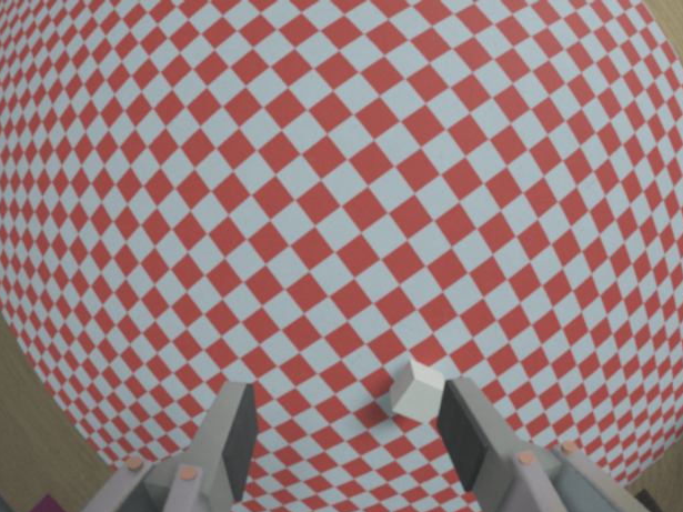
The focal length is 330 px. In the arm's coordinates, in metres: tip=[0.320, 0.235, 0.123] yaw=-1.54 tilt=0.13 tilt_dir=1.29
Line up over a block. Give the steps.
Block: pixel (417, 392)
Where the gripper would land: (357, 315)
Error right in the picture ≈ 0.039 m
Error up in the picture ≈ -0.039 m
Picture right, in the arm's axes = (cos(yaw), sin(yaw)) = (cos(-1.54), sin(-1.54)) = (0.031, -1.000)
Picture up, in the arm's axes = (-sin(yaw), cos(yaw)) = (1.000, 0.031)
Move = error right · picture right + error up · picture up = 0.039 · (0.031, -1.000) + (-0.039) · (1.000, 0.031) = (-0.038, -0.040) m
New position = tip + move = (0.320, 0.235) + (-0.038, -0.040) = (0.282, 0.195) m
Distance to move = √((-0.038)² + (-0.040)²) = 0.055 m
Lined up before the move (within 0.02 m)? 0.055 ≥ 0.02, so no
